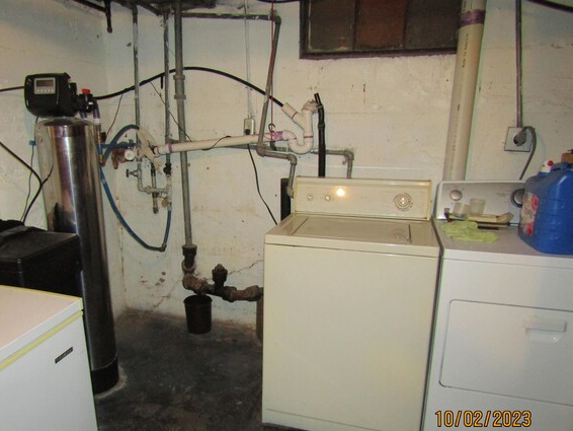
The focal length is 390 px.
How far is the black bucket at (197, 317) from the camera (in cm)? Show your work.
Opposite edges: (197, 294), (197, 334)
Real span ≈ 26.8 cm
Span in pixels = 334 - 294 = 40 px
Distance = focal length × real span / span in pixels = 390 × 26.8 / 40 = 261.3 cm
